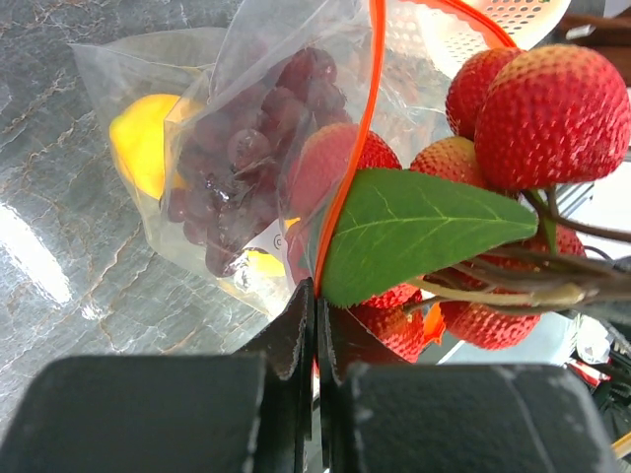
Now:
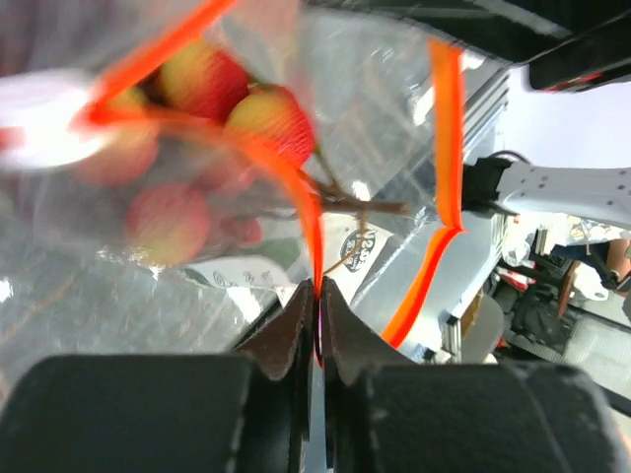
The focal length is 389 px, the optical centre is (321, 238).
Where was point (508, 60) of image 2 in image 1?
moved
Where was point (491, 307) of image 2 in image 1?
hidden
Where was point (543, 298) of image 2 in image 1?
[620, 399]
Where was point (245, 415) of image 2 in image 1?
on the gripper
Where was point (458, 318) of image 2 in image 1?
hidden
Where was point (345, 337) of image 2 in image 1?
on the gripper
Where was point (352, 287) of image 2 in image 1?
hidden
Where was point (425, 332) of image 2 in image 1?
hidden
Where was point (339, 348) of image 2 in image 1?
on the gripper
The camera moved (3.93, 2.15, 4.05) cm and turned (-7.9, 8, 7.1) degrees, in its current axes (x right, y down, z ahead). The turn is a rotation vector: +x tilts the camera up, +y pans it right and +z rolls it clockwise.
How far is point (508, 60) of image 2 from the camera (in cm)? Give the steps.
In image 1: it moved, so can't triangulate
Estimated depth ≈ 13.4 cm
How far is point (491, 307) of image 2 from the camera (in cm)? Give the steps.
In image 1: hidden, so can't triangulate
Estimated depth ≈ 155.8 cm
